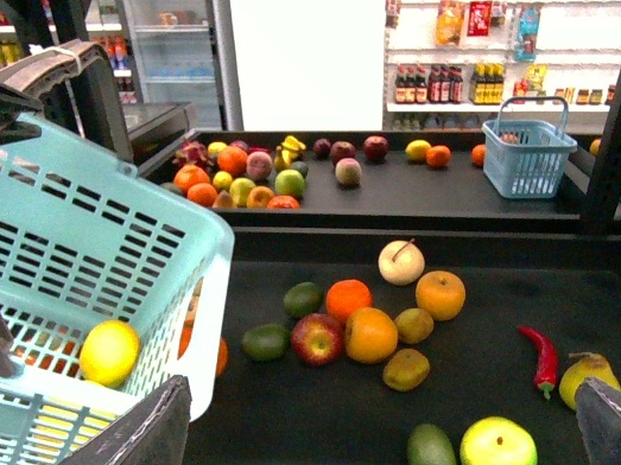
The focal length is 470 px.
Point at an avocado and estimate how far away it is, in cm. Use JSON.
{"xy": [433, 459], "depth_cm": 52.2}
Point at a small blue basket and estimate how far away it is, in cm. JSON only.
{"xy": [527, 153], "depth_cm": 129.7}
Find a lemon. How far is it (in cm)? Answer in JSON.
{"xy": [109, 350], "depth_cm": 50.1}
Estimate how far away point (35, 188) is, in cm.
47.6
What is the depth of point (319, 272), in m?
0.964
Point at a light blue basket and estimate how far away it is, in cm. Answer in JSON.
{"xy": [93, 259], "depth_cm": 53.7}
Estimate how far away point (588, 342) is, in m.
0.764
